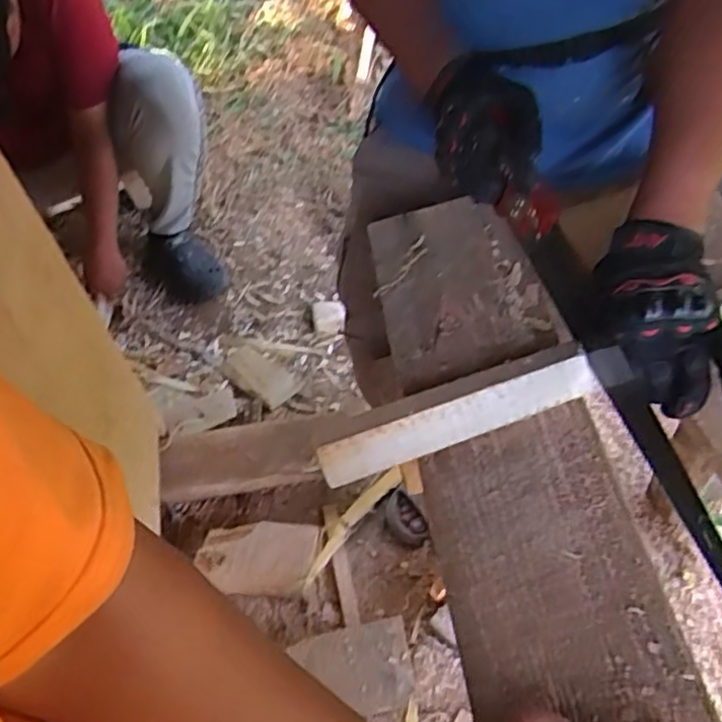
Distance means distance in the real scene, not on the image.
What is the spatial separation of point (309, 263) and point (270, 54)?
0.76 m

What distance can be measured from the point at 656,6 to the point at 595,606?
636 mm

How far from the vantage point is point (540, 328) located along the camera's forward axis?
66.6 cm

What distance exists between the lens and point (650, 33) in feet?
2.52

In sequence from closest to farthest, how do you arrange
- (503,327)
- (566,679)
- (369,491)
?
(566,679), (503,327), (369,491)

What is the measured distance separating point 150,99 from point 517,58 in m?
0.89

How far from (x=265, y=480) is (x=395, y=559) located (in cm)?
29.0

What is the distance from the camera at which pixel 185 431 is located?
140.7 cm

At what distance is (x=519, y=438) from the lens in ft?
1.97

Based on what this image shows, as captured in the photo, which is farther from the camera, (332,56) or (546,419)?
(332,56)

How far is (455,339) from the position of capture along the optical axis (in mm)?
667

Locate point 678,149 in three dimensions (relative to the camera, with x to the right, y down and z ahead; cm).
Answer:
(30.1, -20.0, 65.1)

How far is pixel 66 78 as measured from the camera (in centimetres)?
137.2

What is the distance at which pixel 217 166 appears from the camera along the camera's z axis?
191.4 cm

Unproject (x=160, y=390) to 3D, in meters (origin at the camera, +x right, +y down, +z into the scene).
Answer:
(-0.446, 0.067, 1.531)

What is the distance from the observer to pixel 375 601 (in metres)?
1.22

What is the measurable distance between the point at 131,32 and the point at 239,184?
66.4 centimetres

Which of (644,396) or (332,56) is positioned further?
(332,56)

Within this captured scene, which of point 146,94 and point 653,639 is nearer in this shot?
point 653,639

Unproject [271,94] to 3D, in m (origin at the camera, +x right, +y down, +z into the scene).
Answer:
(-0.262, -0.776, 2.003)

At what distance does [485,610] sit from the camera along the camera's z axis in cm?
50.9

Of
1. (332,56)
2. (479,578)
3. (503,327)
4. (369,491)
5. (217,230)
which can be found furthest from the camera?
(332,56)

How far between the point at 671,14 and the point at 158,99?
1.03m
